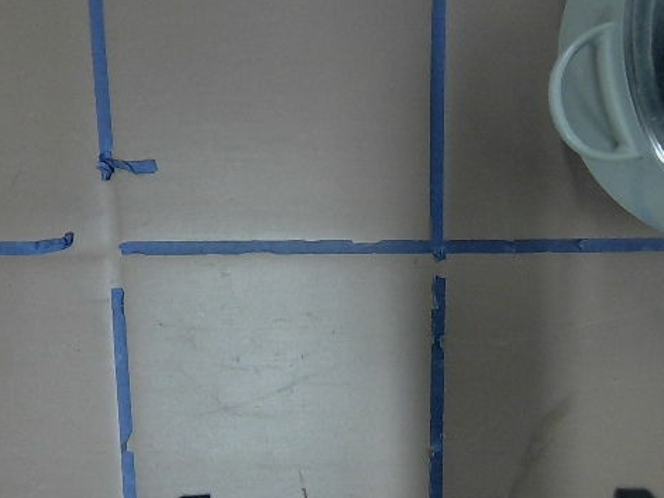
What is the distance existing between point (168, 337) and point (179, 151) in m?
0.139

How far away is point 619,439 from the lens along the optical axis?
0.485 meters

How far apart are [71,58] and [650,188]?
395mm

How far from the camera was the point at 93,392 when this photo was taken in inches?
19.95

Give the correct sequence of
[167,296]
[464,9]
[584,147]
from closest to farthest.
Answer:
1. [584,147]
2. [464,9]
3. [167,296]

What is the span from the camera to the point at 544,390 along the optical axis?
484 mm

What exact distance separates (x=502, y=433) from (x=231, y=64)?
33.9 cm

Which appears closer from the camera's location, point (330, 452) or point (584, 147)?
point (584, 147)

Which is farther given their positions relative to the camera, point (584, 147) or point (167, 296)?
point (167, 296)

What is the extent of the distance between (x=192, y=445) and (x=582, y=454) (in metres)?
0.302

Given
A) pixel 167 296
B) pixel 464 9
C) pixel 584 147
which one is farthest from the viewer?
pixel 167 296

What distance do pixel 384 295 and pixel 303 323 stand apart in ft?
0.210

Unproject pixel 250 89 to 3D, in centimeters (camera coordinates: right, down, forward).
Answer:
(-5.8, -11.3, 47.0)

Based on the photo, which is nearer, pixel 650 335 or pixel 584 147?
pixel 584 147

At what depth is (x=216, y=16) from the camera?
46.5 centimetres

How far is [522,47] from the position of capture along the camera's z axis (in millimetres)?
454

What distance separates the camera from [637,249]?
466 millimetres

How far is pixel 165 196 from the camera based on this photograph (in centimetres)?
48.4

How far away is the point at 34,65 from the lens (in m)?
0.478

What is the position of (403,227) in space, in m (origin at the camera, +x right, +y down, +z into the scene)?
(0.053, -0.015, 0.475)

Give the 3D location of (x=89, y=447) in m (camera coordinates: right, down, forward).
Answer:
(-0.189, 0.156, 0.513)

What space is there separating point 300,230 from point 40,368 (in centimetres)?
22.8

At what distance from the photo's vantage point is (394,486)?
0.501 meters
